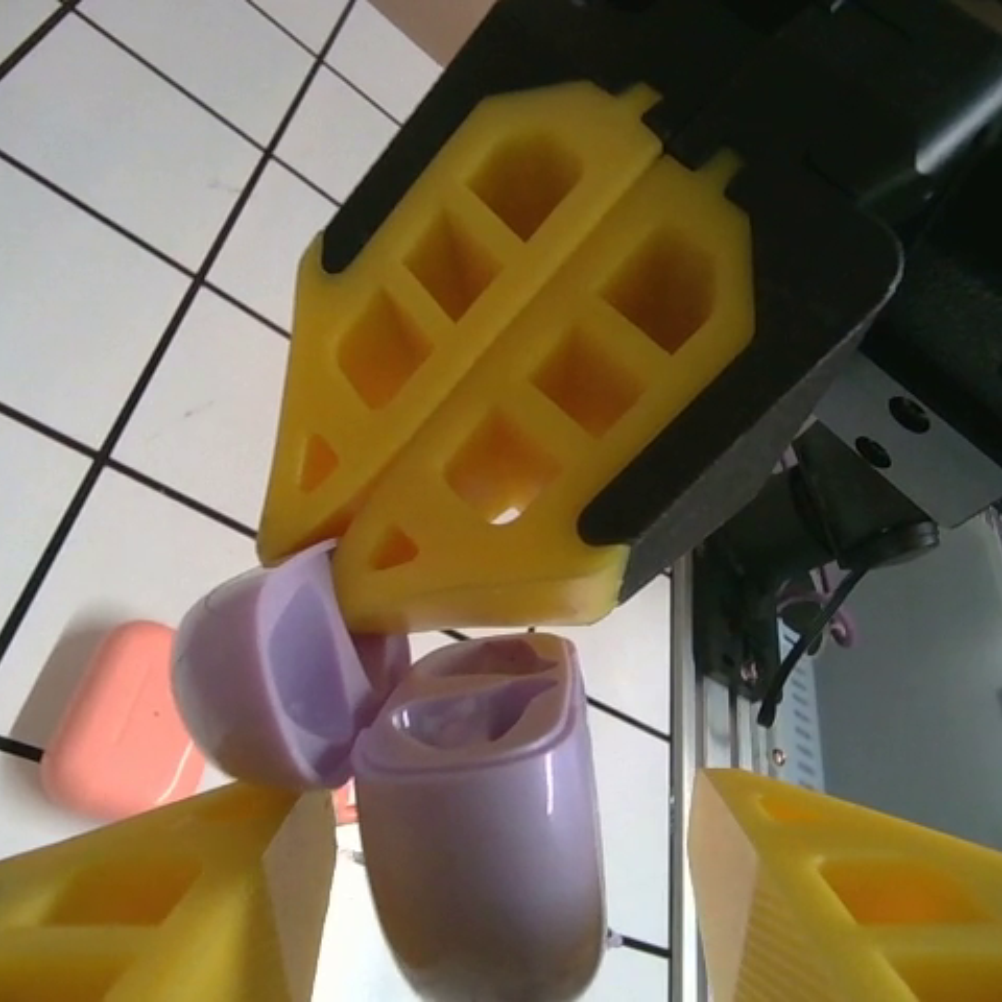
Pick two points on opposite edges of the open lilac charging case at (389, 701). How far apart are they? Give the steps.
Actual size ≈ 4.5 cm
Edges: (271, 568), (605, 942)
Size in pixels = √((605 − 271)² + (942 − 568)²) = 501 px
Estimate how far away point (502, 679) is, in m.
0.086
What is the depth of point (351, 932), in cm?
27.8
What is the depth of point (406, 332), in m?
0.094
